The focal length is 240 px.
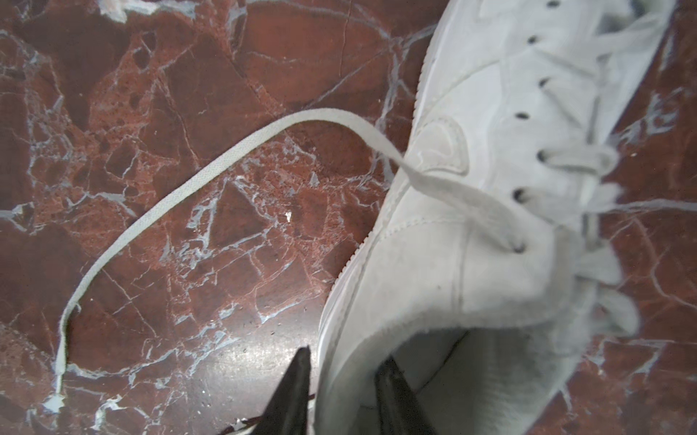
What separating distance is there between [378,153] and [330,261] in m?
0.076

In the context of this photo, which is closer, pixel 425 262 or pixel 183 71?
pixel 425 262

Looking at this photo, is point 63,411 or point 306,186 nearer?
point 306,186

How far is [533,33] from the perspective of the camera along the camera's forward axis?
7.8cm

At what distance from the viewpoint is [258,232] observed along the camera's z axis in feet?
0.566

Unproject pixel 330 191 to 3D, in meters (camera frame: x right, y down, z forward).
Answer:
(-0.006, -0.018, 0.165)

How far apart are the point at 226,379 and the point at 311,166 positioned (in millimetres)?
168

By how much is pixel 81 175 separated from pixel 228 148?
0.110 metres

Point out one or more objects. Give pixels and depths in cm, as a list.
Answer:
- worktop (233, 361): 18.9 cm
- white sneaker (471, 226): 6.3 cm

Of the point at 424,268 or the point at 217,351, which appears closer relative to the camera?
the point at 424,268

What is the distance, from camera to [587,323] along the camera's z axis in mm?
63

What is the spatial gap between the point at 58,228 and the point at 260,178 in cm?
15.7

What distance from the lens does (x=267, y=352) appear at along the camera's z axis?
0.186m

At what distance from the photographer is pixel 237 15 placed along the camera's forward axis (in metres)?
0.152

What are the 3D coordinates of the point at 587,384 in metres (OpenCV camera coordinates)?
(0.178, 0.111, 0.176)

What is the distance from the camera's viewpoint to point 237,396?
0.194 m

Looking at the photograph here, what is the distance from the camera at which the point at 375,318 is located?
2.98 inches

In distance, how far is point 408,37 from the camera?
0.148 metres
